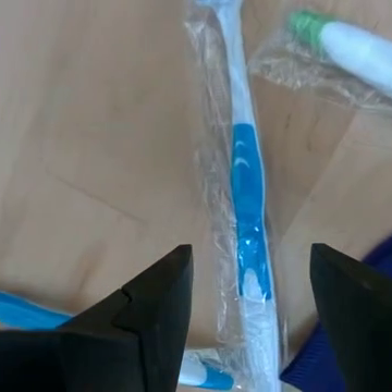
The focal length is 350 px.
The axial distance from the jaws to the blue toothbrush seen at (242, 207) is 17 millimeters.
